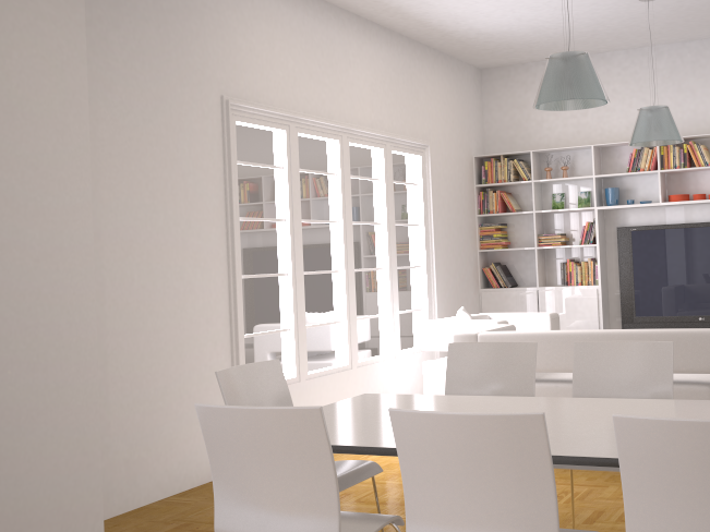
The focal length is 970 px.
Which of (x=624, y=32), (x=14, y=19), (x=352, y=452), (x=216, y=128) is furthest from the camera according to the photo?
(x=624, y=32)

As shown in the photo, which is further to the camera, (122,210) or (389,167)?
(389,167)

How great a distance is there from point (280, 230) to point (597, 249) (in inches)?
160

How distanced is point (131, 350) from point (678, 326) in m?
6.10

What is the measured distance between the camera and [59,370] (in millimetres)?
4988

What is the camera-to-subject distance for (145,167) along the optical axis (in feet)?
19.3

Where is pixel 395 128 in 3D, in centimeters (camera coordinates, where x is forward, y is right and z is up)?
(886, 37, 127)

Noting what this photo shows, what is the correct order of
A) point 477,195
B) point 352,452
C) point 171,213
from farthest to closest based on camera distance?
point 477,195 > point 171,213 > point 352,452

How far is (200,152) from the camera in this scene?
6.34 metres

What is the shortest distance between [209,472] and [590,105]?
3353 mm

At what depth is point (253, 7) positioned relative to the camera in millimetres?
6927

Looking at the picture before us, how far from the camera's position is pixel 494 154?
10414mm

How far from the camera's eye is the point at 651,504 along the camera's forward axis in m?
2.53

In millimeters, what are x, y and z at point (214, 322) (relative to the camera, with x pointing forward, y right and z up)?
(6405, -915, -365)

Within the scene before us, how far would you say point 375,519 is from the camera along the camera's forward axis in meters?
3.33

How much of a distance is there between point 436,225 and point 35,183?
17.3ft

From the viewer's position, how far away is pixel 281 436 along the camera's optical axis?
3.01 meters

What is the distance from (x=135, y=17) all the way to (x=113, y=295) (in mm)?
1671

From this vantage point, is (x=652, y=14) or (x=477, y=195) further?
(x=477, y=195)

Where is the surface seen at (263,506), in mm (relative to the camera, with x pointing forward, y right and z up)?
(3114, -288, -761)

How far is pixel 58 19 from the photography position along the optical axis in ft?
16.6

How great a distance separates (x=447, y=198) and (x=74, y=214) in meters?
5.34
